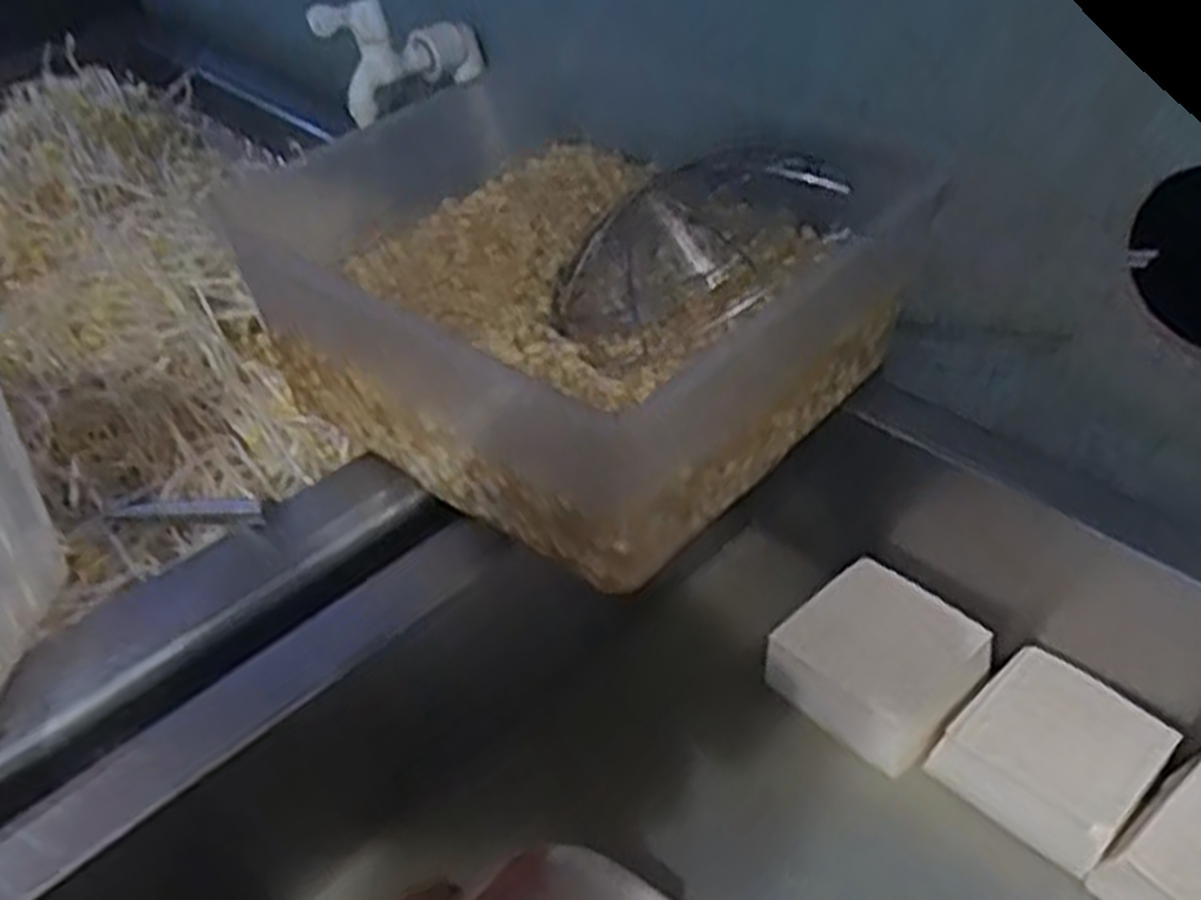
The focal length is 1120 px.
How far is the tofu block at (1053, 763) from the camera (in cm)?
63.7
